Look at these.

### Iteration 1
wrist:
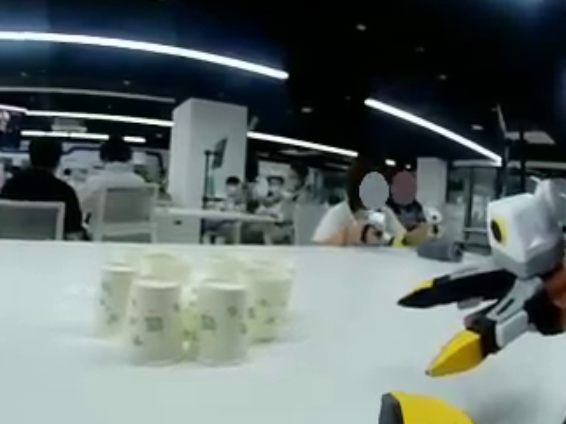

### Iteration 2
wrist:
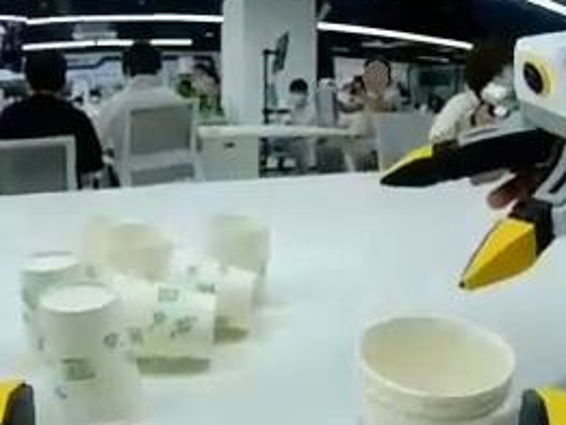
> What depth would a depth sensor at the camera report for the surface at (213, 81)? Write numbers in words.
Five hundred thirty-seven centimetres
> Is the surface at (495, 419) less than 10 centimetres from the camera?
No
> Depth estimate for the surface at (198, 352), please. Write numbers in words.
Thirty-three centimetres
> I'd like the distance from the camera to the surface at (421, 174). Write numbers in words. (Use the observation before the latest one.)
Five hundred thirty centimetres
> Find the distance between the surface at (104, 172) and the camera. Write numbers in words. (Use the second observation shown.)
Two hundred thirty-five centimetres
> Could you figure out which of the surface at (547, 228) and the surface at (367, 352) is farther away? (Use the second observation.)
The surface at (547, 228)
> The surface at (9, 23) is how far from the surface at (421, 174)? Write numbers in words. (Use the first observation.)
Five hundred fifty-six centimetres
